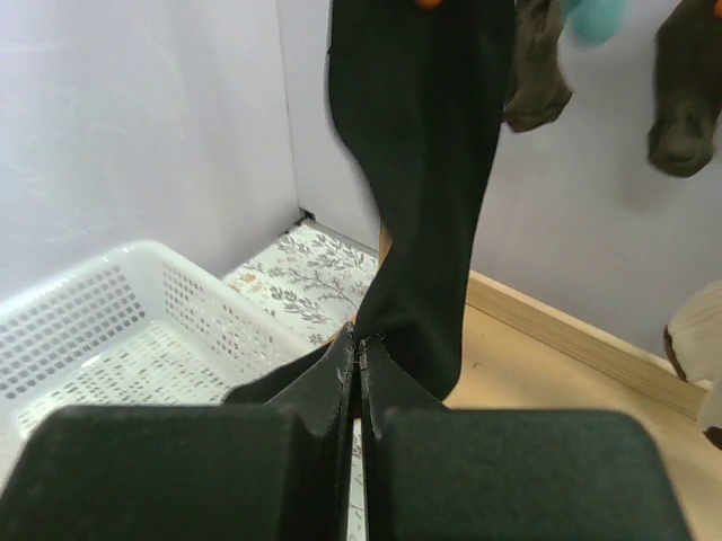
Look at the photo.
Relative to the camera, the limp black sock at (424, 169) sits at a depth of 15.3 centimetres.
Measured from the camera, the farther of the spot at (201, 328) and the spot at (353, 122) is the spot at (201, 328).
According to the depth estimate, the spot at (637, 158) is 42.9 centimetres from the camera.
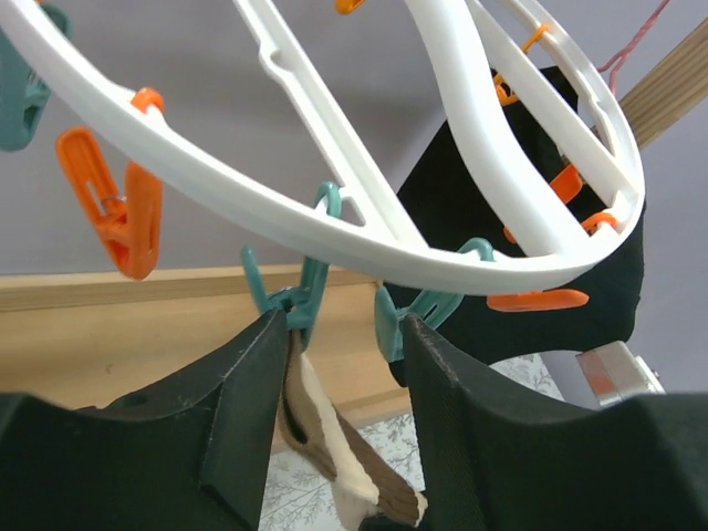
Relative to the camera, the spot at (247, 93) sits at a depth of 43.4 centimetres.
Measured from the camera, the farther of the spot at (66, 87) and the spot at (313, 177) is the spot at (313, 177).
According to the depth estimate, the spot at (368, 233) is 11.3 centimetres from the camera.
